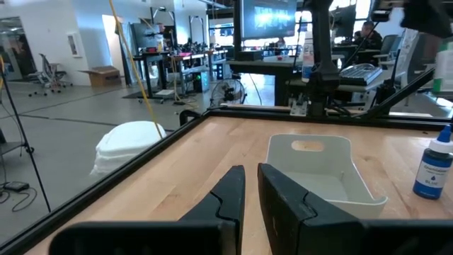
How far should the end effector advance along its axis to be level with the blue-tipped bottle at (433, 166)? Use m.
0.212
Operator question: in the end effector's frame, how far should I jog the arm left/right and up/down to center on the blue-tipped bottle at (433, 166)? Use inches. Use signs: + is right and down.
(11.9, 4.6)
